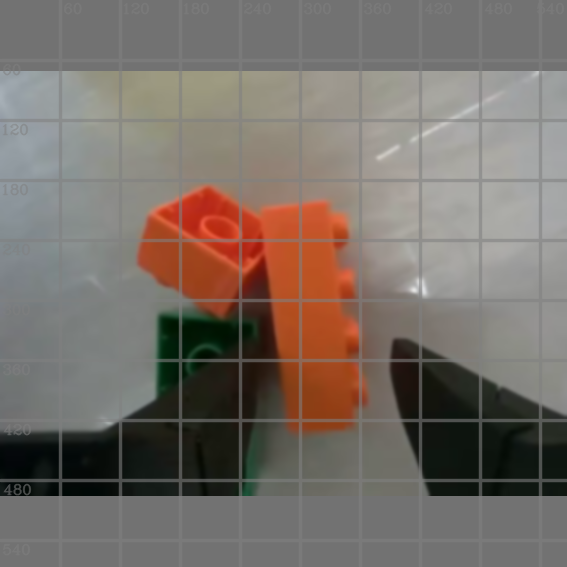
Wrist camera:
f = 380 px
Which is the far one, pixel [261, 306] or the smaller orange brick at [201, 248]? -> pixel [261, 306]
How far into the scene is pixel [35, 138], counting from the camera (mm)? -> 143 mm or so.
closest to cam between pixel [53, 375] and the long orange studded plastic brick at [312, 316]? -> That's the long orange studded plastic brick at [312, 316].
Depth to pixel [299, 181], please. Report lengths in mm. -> I'd say 134 mm.
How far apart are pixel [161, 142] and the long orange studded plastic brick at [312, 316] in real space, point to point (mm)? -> They're about 86 mm apart.
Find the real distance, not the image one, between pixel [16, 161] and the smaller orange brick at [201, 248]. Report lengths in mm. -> ~94 mm
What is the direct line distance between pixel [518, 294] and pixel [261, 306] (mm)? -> Estimated: 89 mm.
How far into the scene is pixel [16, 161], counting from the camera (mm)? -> The depth is 144 mm.
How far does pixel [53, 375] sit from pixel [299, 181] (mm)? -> 118 mm
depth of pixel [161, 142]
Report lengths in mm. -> Depth: 138 mm.
